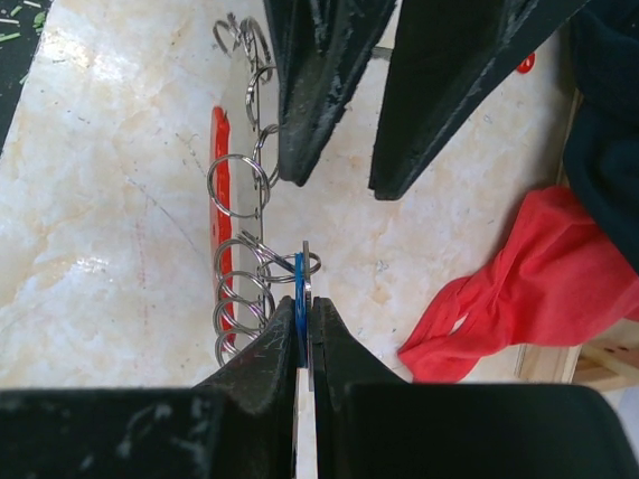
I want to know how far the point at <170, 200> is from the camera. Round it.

Roughly 28cm.

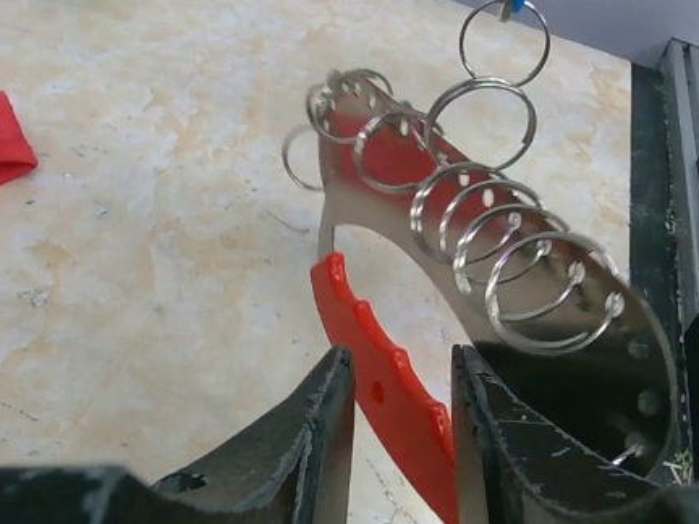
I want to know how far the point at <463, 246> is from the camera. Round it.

Roughly 16cm.

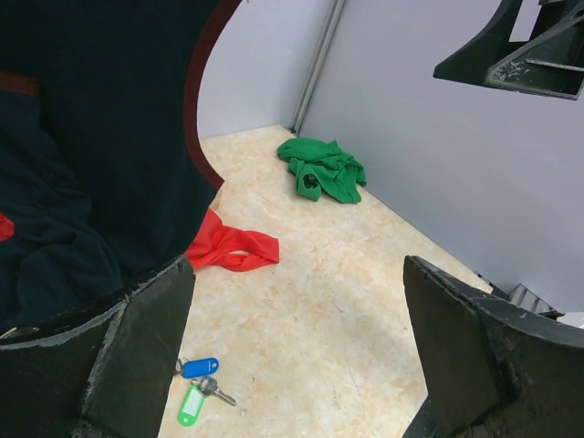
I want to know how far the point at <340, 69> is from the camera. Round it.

Roughly 94cm.

